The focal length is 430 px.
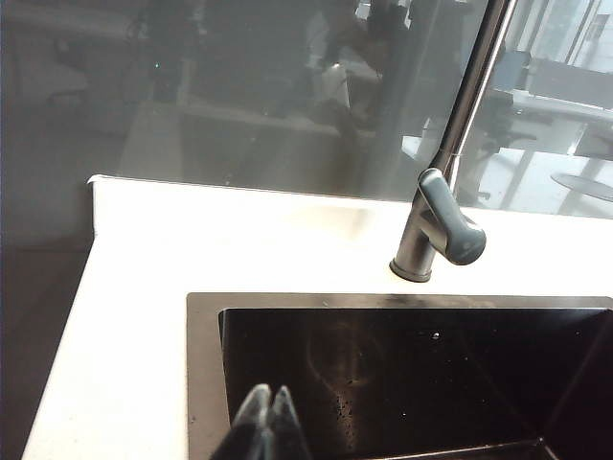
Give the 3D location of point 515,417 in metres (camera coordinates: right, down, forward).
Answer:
(0.245, 0.227, 0.533)

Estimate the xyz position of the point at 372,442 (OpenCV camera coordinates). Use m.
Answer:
(0.063, 0.231, 0.479)

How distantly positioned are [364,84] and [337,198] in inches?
5.19

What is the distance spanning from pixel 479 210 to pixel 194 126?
379 mm

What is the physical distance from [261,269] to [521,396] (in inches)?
13.67

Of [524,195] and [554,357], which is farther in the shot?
[524,195]

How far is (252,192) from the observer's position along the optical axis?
0.484m

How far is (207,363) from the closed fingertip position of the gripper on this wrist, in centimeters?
22.2

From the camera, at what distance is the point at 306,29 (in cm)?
42.9

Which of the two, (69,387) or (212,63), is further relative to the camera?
(212,63)

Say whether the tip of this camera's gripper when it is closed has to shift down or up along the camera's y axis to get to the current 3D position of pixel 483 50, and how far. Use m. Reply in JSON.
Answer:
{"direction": "up", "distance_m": 0.198}

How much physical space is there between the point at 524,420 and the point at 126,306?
0.485 meters

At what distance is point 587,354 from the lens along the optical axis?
51.2 centimetres

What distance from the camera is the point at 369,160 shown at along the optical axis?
0.512m

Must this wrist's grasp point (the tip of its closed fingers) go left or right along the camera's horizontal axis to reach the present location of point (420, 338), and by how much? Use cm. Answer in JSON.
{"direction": "right", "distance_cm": 11.5}

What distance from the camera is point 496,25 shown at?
0.376 meters

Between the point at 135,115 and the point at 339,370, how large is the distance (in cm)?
31.8

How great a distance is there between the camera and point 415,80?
482 mm

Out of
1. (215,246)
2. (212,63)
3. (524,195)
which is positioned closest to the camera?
(212,63)

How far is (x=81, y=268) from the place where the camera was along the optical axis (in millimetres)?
477

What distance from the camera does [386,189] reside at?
0.536 metres

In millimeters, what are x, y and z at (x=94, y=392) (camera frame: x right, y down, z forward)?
(-134, 98, 267)

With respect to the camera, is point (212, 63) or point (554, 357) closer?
point (212, 63)

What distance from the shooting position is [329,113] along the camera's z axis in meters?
0.475

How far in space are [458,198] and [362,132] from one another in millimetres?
172

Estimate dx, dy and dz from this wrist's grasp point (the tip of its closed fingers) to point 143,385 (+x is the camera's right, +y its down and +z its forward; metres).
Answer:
(-0.100, 0.060, 0.183)

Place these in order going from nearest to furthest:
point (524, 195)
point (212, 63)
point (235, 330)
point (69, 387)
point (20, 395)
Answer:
point (69, 387) → point (235, 330) → point (212, 63) → point (20, 395) → point (524, 195)
